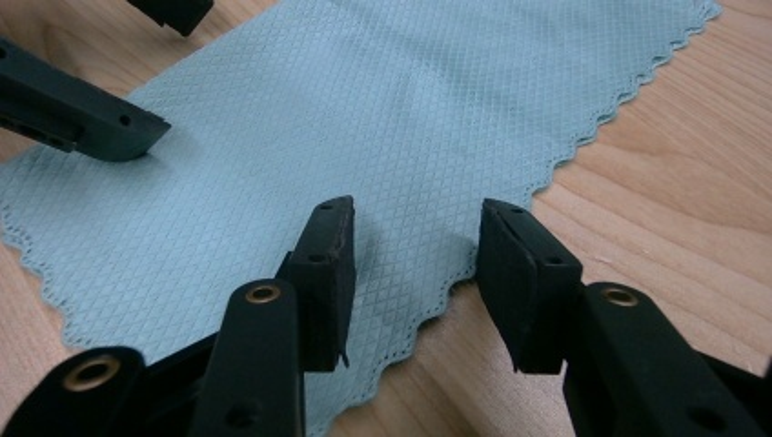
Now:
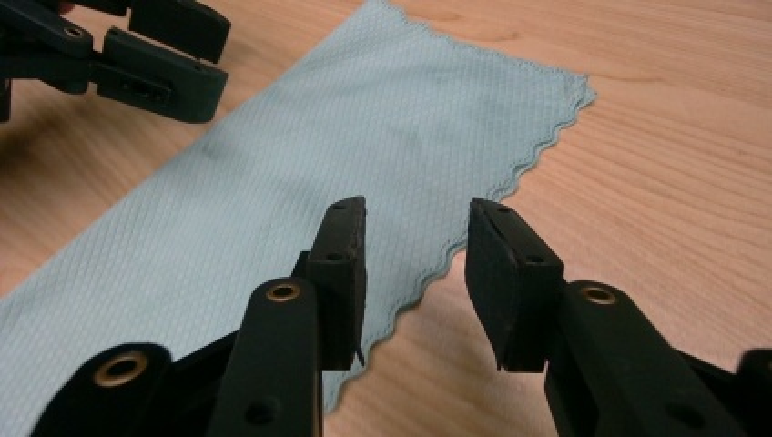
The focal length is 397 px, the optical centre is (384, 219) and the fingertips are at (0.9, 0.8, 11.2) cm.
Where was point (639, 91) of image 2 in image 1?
[763, 26]
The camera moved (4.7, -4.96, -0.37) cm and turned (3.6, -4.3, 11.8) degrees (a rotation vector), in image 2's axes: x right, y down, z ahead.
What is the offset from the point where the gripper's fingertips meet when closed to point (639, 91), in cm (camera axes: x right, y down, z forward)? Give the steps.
In image 1: (763, 26)
Lens distortion: small
With the camera's turn undone = (763, 26) rotated by (-3.6, 4.3, -11.8) degrees = (760, -35)
Disparity in y = -35 - 91 = -126 px
Pixels from centre = -35 - 219 = -254 px
Depth = (focal length × move down - pixels from centre × move ahead) / disparity = (397 × (-4.96) - (-254) × (-0.37)) / (-126) = (-1969.12 - 93.98) / (-126) = -2063.1 / (-126) = 16.4 cm
Right of the camera = (x - centre x) × depth / focal length = (639 - 384) × 16.4 / 397 = 10.5 cm
Down from the camera = (y - centre y) × depth / focal length = (91 - 219) × 16.4 / 397 = -5.3 cm
From the fingertips = (right, down, depth) - fingertips = (10.5, -5.3, 16.4) - (0.9, 0.8, 11.2) = (9.6, -6.1, 5.2) cm
Is that point where the fingertips would close? no
